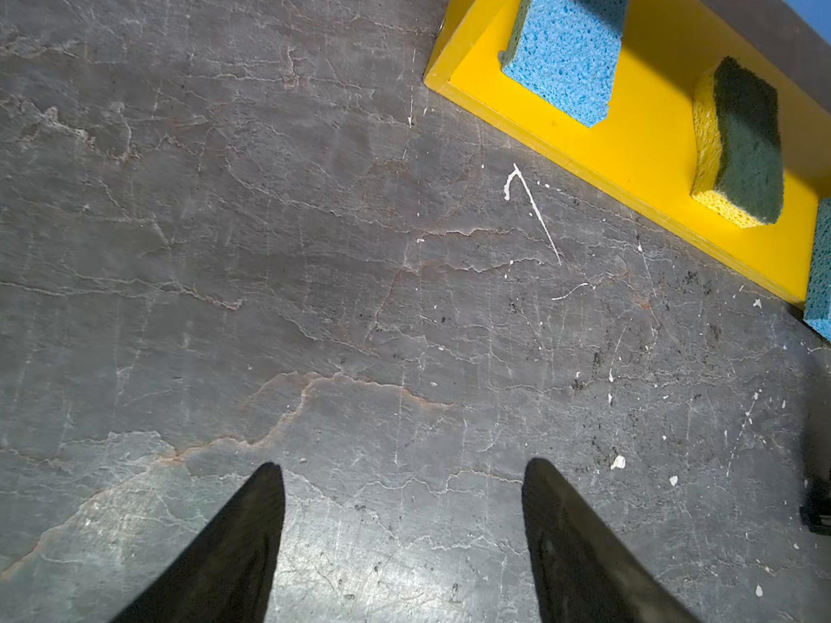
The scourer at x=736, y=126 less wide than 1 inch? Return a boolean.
False

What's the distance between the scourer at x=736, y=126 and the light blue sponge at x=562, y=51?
6.1 inches.

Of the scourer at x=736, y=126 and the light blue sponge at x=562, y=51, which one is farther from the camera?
The scourer.

